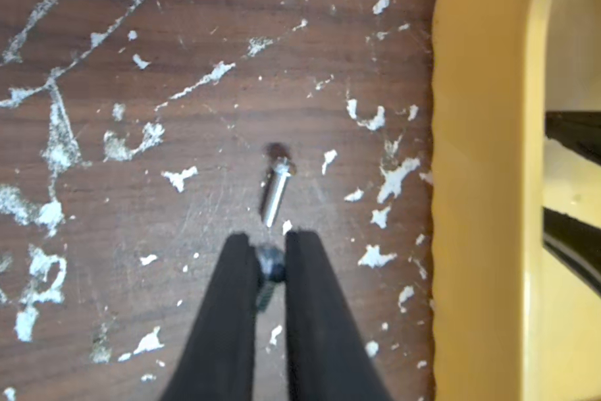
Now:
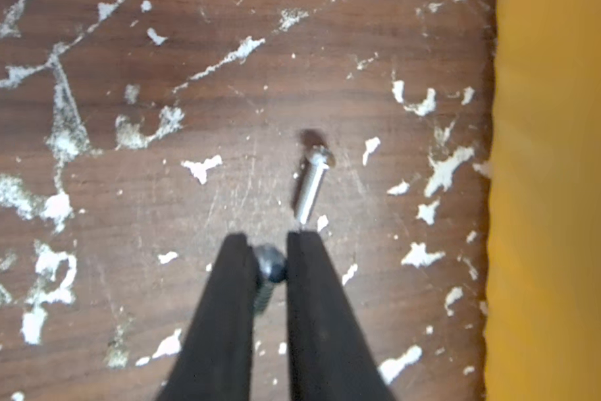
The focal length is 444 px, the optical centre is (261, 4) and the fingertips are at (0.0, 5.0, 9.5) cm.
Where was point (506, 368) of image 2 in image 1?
[452, 363]
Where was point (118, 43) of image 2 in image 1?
[108, 68]
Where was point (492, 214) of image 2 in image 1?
[435, 219]
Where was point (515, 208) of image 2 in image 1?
[452, 213]
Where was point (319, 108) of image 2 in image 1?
[283, 123]
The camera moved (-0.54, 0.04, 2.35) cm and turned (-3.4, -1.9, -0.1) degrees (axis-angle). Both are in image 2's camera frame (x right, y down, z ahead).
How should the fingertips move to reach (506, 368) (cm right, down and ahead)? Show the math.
Match in image 1: (452, 363)
Lens distortion: small
Without the rotation = (452, 363) rotated by (3.4, 1.9, 0.1) degrees = (460, 326)
Disparity in x = 460 - 506 = -46 px
Pixels from centre = 460 - 261 = 199 px
Depth = (focal length * move right - pixels from centre * move ahead) / disparity = (444 * (-0.54) - 199 * 2.35) / (-46) = (-239.76 - 467.65) / (-46) = -707.41 / (-46) = 15.4 cm
Right of the camera ≈ 8.5 cm
Down from the camera ≈ 11.9 cm
From the fingertips = (right, down, depth) - fingertips = (8.5, 11.9, 15.4) - (0.0, 5.0, 9.5) = (8.5, 6.9, 5.9) cm
Between the fingers? no
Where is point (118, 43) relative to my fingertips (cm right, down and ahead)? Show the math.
Match in image 1: (108, 68)
Lens distortion: small
Without the rotation = (108, 68) rotated by (3.4, 1.9, 0.1) degrees = (125, 41)
Disparity in x = 125 - 118 = 7 px, too small to triangulate
Estimated depth ≈ 13.3 cm
Right of the camera = (x - centre x) * depth / focal length = (118 - 261) * 13.3 / 444 = -4.3 cm
Down from the camera = (y - centre y) * depth / focal length = (43 - 4) * 13.3 / 444 = 1.2 cm
From the fingertips = (right, down, depth) - fingertips = (-4.3, 1.2, 13.3) - (0.0, 5.0, 9.5) = (-4.3, -3.8, 3.8) cm
Between the fingers? no
